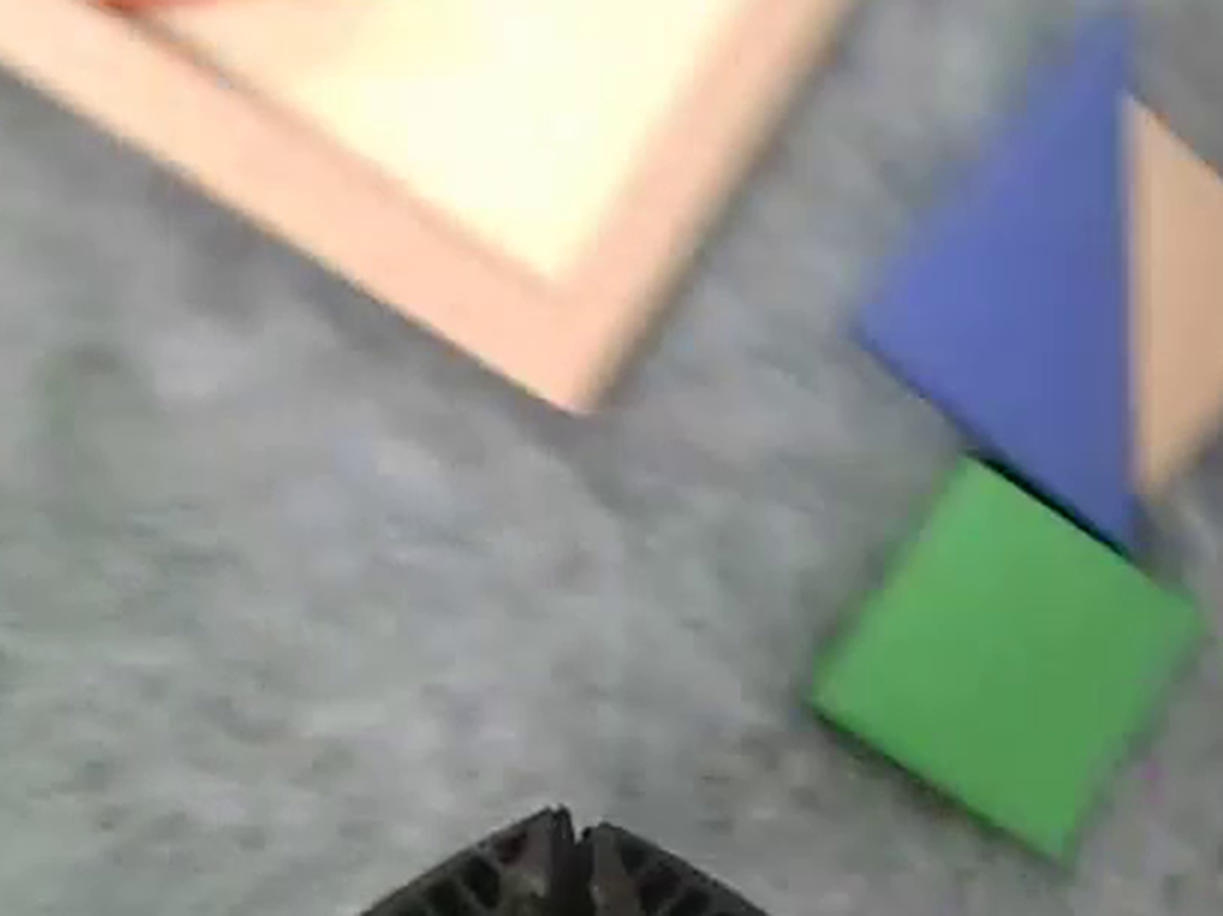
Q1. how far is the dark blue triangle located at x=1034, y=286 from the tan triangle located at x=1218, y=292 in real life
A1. 2.3 cm

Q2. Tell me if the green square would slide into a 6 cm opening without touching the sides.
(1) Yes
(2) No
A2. (1) Yes

